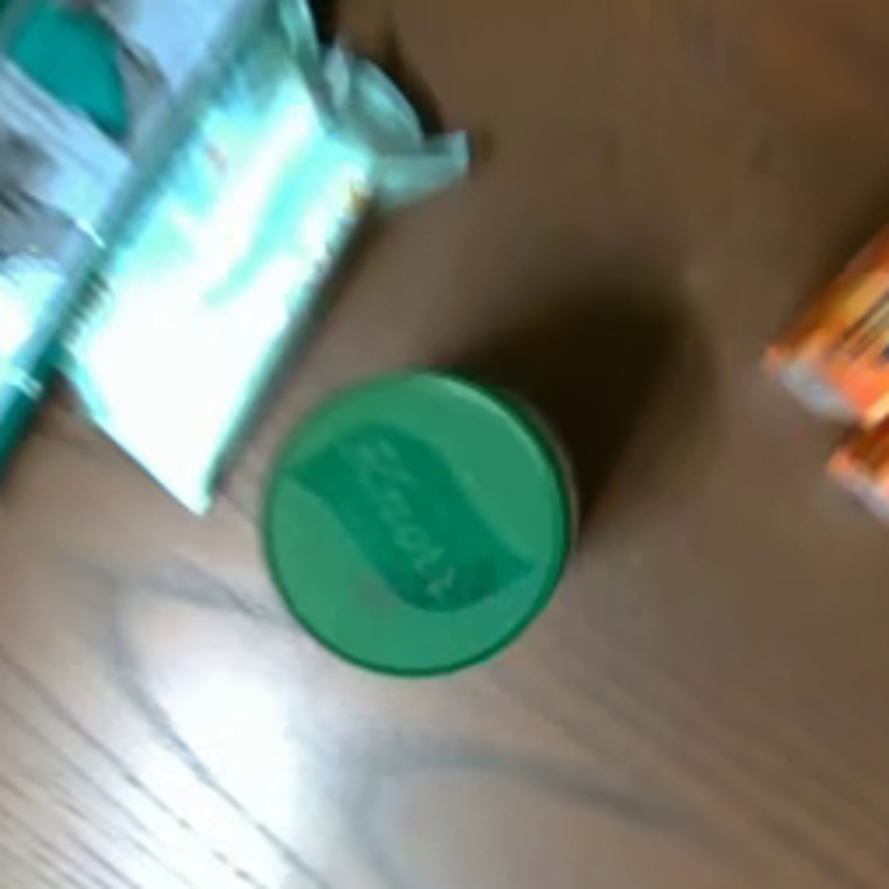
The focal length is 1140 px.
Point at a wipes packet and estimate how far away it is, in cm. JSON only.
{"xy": [313, 155], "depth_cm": 29.1}
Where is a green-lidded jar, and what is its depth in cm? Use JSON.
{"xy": [421, 512], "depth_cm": 23.8}
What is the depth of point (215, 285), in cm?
30.5
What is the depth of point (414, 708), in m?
0.328
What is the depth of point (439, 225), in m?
0.316
